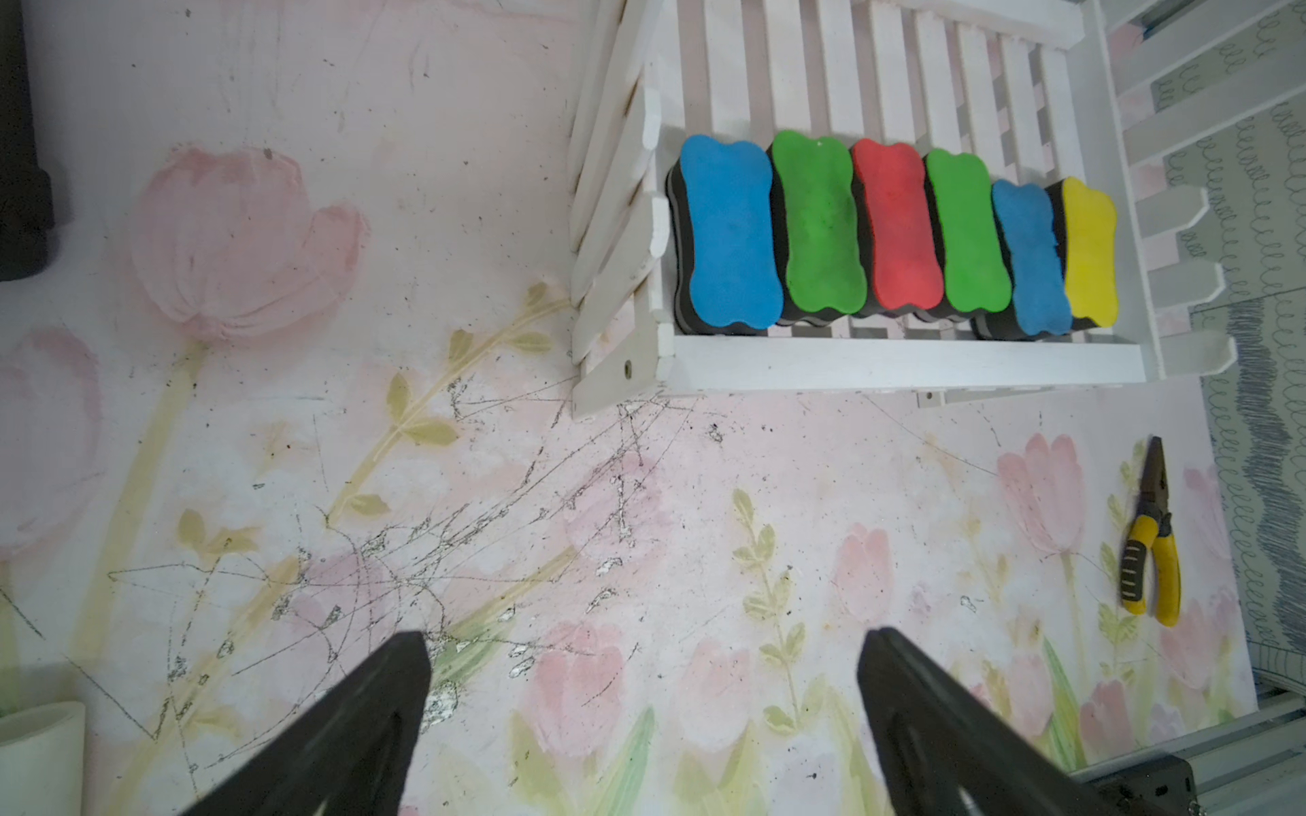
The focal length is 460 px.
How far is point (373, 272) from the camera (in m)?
0.276
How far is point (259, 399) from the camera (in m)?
0.252
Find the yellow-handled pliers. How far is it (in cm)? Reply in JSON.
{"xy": [1149, 534], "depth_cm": 41.9}
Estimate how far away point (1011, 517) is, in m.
0.394
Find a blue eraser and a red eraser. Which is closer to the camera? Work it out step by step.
Blue eraser: pixel (718, 182), depth: about 17.4 cm
Red eraser: pixel (891, 168), depth: about 19.8 cm
Depths: 17.4 < 19.8
Closer: blue eraser
